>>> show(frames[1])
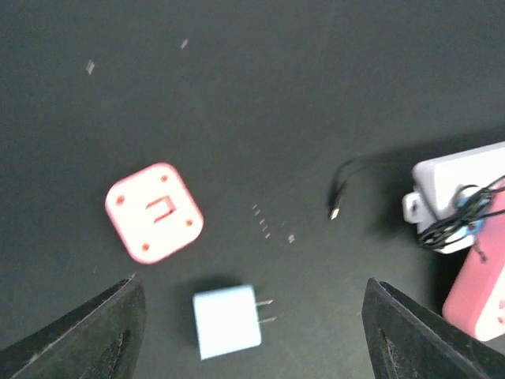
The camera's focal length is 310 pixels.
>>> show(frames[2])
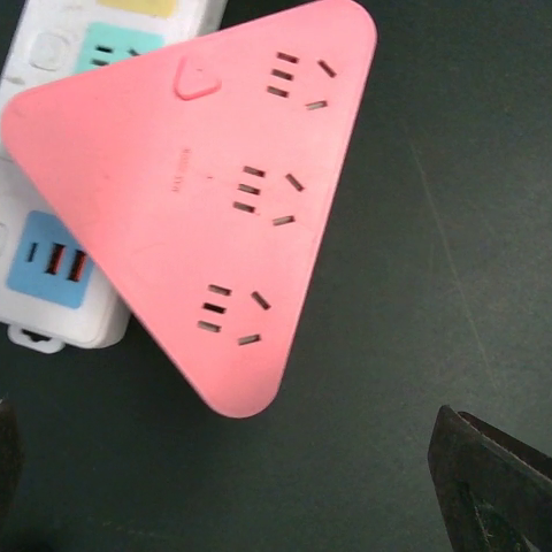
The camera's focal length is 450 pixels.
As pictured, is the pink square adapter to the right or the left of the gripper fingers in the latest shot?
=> left
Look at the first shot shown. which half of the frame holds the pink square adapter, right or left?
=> left
